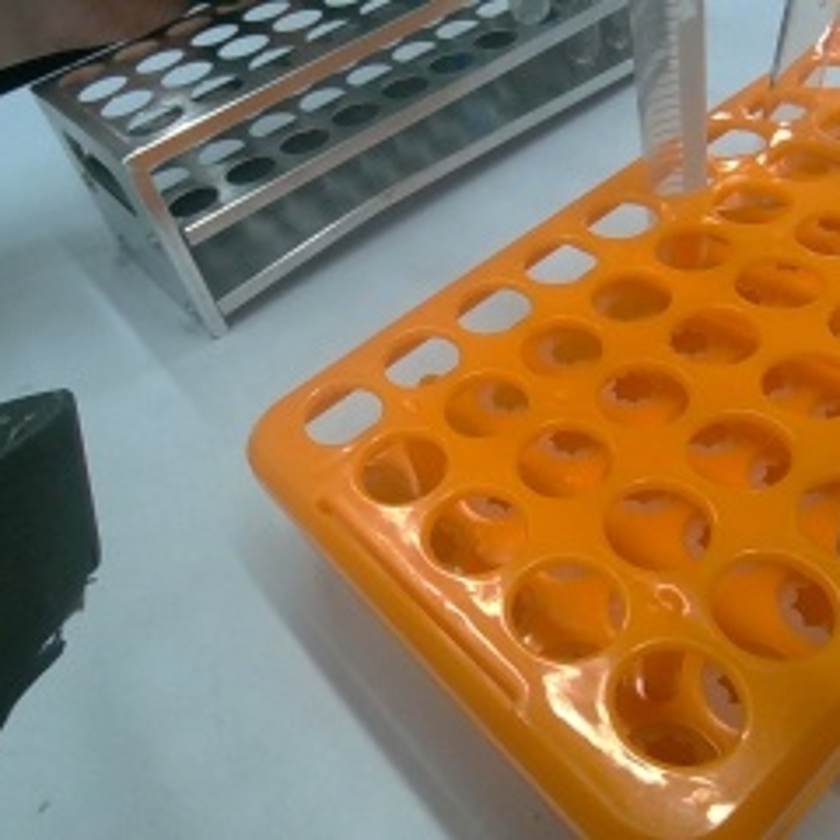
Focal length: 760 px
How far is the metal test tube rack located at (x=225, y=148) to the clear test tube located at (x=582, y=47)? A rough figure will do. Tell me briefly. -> About 16 cm apart.
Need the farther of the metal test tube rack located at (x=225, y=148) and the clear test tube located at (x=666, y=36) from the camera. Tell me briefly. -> The metal test tube rack is the farther one.
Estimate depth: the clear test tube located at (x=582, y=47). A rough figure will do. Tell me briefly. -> Estimated at 32 cm.
